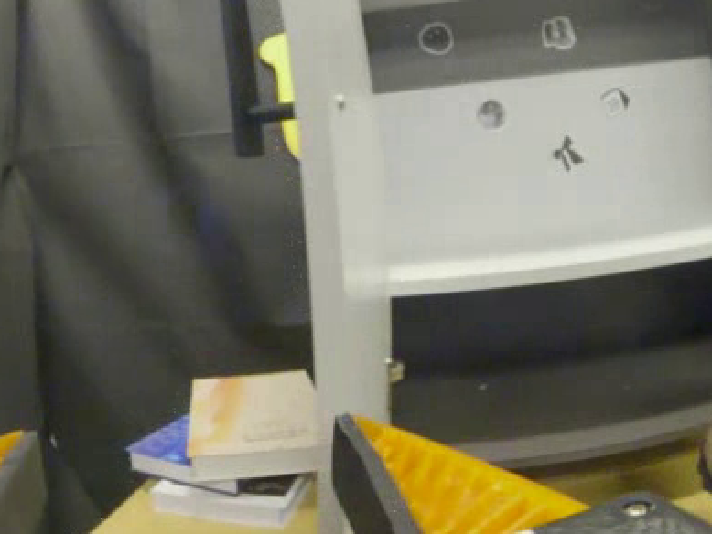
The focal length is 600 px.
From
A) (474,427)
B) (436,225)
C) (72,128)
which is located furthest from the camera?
(72,128)

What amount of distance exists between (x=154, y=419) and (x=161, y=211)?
50.3 cm

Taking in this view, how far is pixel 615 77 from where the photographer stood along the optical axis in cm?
71.3

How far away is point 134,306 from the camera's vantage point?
3.593 ft

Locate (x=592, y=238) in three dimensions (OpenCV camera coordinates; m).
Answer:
(0.326, -0.026, 0.760)

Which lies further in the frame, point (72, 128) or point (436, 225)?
point (72, 128)

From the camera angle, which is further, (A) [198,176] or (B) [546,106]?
(A) [198,176]

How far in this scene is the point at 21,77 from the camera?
100.0cm

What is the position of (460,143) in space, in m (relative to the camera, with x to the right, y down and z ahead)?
(0.143, -0.176, 0.756)

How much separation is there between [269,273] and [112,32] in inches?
24.83

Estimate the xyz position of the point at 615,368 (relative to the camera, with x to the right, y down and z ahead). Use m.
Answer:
(0.336, 0.159, 0.688)

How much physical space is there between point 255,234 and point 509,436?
0.673 meters

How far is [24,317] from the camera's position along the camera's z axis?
1004 mm

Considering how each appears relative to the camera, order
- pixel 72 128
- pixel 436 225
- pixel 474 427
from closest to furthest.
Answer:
pixel 474 427 → pixel 436 225 → pixel 72 128

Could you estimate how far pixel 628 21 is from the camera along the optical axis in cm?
69.2

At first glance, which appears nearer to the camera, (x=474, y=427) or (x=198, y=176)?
(x=474, y=427)

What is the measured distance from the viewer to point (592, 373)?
0.682m

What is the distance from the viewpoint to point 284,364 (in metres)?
1.118

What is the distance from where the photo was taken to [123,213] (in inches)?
41.65

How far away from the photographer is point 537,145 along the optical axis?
74.7 centimetres

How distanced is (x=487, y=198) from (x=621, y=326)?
28.6 centimetres

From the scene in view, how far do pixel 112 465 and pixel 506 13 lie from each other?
1232mm

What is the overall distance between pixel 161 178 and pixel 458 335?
2.107 ft
